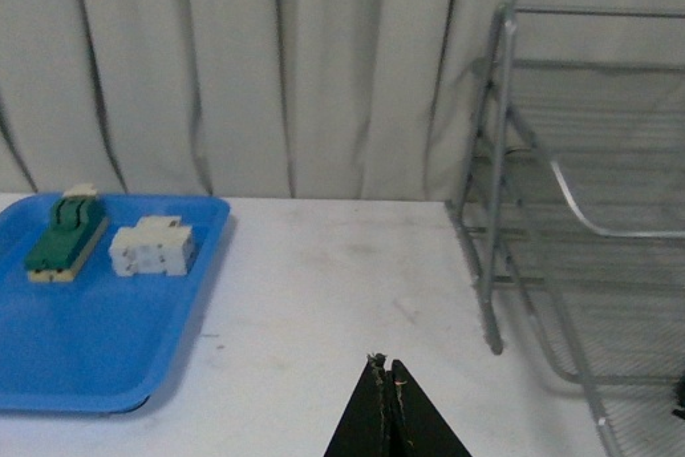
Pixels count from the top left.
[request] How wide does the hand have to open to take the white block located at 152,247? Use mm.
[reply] Best guess: 83 millimeters.
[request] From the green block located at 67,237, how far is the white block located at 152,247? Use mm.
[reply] 101 millimeters or so.
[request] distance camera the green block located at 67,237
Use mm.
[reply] Its depth is about 561 millimeters.
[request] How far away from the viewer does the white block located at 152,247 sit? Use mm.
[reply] I'd say 540 millimeters.
